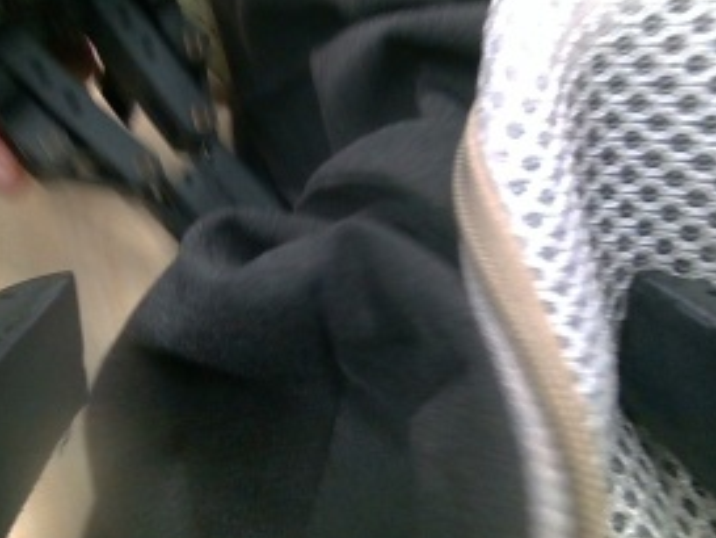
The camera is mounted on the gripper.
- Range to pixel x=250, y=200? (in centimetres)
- 17.5 centimetres
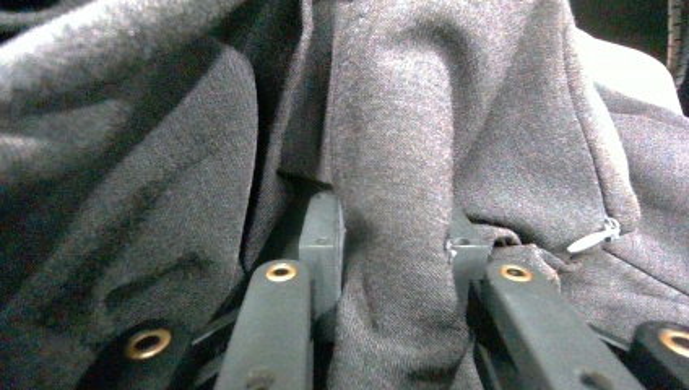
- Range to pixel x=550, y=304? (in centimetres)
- 6.3 centimetres
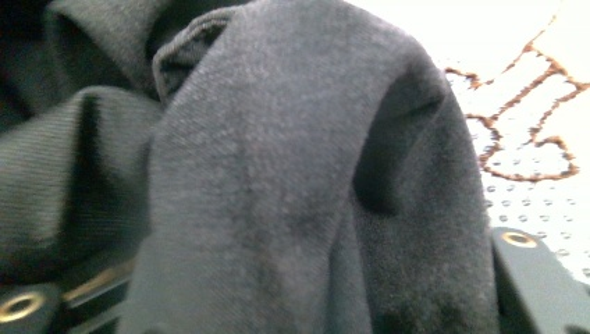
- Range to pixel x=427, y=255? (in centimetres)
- 7.4 centimetres
